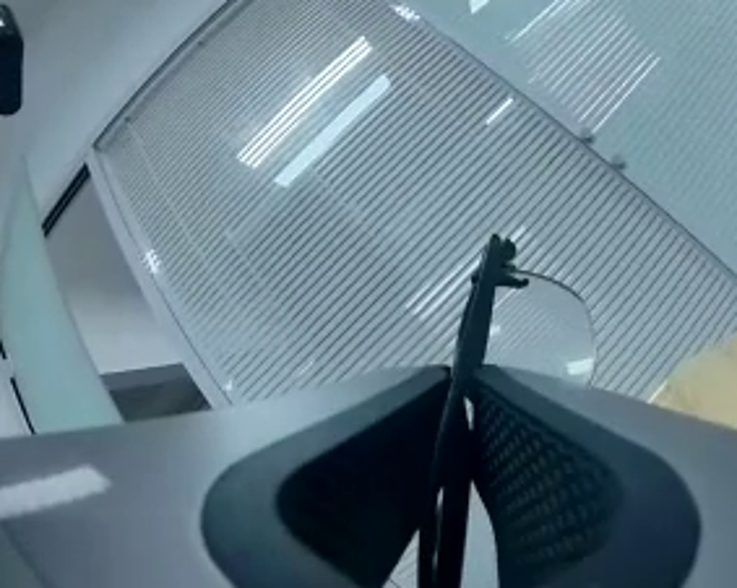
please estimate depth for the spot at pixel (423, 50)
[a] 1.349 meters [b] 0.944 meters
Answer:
b
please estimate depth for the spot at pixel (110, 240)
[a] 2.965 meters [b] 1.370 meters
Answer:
b
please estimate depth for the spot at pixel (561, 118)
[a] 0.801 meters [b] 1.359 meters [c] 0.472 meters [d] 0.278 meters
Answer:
a
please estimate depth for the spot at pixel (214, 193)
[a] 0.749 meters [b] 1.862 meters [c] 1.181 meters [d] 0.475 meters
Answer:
c
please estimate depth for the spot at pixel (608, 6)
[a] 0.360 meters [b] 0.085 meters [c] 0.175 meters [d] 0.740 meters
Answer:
d
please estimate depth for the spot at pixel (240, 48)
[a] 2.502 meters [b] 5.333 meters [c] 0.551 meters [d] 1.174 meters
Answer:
d
